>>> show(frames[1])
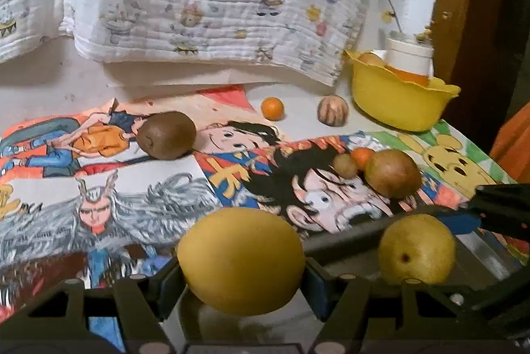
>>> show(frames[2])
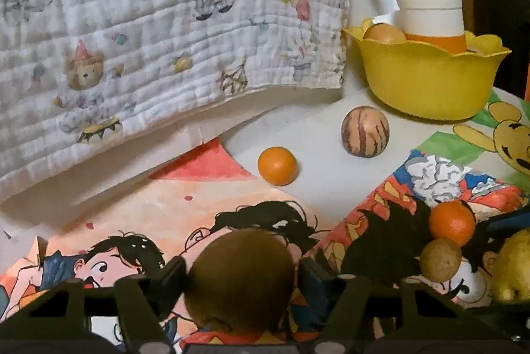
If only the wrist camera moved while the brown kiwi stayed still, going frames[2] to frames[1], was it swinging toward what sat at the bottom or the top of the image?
the bottom
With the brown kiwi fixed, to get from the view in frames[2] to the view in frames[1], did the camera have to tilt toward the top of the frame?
no
